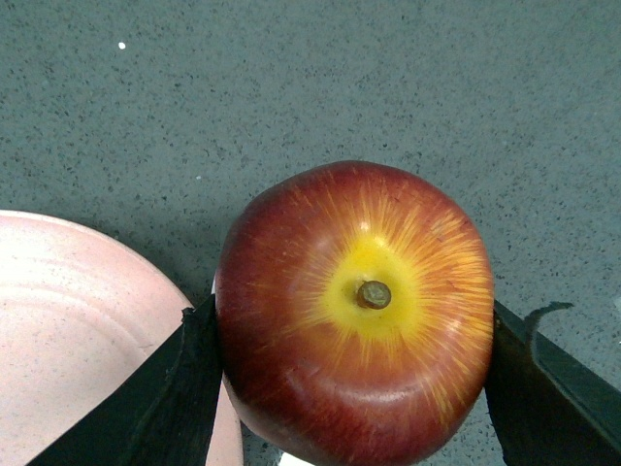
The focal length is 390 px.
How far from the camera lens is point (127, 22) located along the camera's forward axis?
0.834 feet

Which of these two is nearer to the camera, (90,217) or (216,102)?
(90,217)

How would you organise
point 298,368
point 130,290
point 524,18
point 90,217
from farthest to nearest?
1. point 524,18
2. point 90,217
3. point 130,290
4. point 298,368

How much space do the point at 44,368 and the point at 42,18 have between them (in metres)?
0.216

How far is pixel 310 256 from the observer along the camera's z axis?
0.275 ft

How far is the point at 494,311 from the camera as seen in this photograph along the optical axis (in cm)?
9.0

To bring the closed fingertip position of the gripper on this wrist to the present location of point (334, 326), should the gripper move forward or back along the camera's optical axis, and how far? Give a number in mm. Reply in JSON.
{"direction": "back", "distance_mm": 21}

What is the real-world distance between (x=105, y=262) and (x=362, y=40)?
23.8 centimetres

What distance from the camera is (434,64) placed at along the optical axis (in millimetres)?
294

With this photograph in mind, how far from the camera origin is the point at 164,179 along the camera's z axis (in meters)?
0.220

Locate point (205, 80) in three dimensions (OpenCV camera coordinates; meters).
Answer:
(-0.068, -0.103, 0.250)

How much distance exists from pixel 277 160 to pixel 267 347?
17.4 centimetres

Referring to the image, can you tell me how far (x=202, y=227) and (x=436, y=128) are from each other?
17.3cm

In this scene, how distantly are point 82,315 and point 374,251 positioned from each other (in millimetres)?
156

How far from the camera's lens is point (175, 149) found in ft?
0.750

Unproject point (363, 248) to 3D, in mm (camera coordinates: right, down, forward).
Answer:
(12, 2, 85)

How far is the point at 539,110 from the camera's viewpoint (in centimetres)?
29.4

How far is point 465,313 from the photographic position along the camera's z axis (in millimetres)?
83

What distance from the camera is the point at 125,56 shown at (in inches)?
9.65

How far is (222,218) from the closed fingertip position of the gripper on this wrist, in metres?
0.134

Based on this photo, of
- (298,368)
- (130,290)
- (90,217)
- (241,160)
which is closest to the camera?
(298,368)

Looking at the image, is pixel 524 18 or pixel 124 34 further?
pixel 524 18

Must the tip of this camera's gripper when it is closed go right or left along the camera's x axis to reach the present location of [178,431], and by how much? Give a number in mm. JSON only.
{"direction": "left", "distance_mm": 35}

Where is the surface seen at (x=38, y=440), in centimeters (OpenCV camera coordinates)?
(-11.6, 8.6, 16.4)

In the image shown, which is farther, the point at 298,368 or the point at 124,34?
the point at 124,34

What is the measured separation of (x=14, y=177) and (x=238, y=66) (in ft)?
0.484

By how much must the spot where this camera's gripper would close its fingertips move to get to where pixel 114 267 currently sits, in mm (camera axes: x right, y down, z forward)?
(-98, -6, 72)
